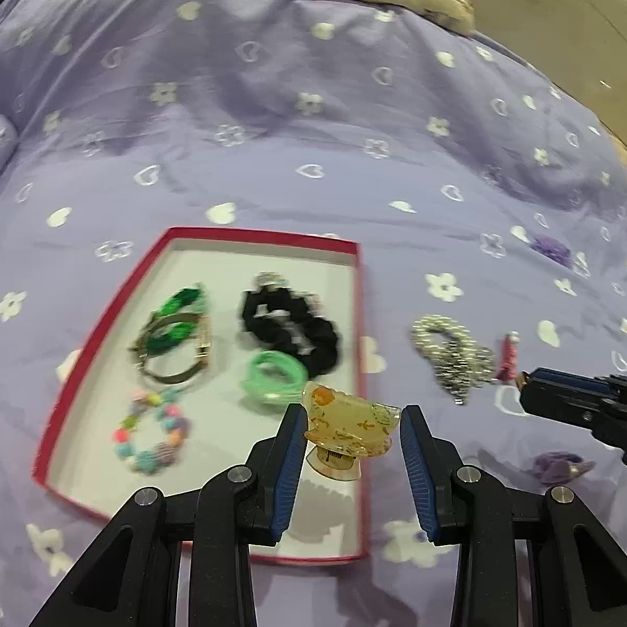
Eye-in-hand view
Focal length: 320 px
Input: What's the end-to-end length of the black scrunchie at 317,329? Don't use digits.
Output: Nine centimetres.
